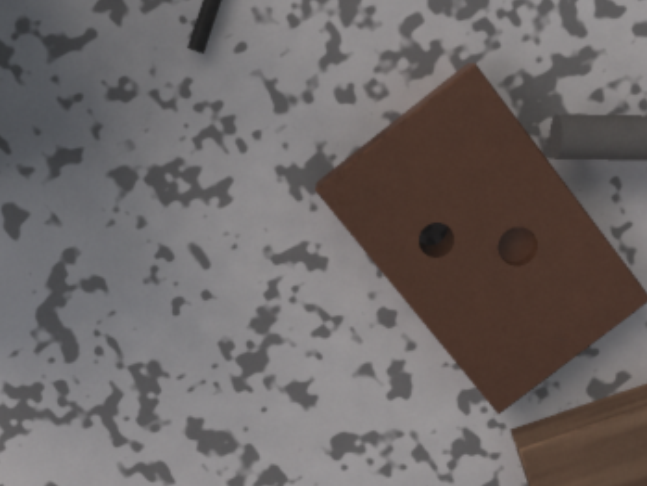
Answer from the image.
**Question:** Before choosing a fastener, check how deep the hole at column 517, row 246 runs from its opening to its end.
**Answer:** 0.4 cm

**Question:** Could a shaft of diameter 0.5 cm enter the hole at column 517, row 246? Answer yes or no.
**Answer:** yes

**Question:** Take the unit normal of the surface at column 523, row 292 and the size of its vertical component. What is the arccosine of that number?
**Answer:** 0°

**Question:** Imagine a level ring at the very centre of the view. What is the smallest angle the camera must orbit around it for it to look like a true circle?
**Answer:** 14°

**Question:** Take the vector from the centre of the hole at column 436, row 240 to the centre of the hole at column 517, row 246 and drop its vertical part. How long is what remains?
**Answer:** 1.9 cm

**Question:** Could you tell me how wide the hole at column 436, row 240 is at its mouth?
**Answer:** 0.8 cm

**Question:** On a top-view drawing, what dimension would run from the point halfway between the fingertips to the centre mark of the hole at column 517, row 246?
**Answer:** 3.8 cm

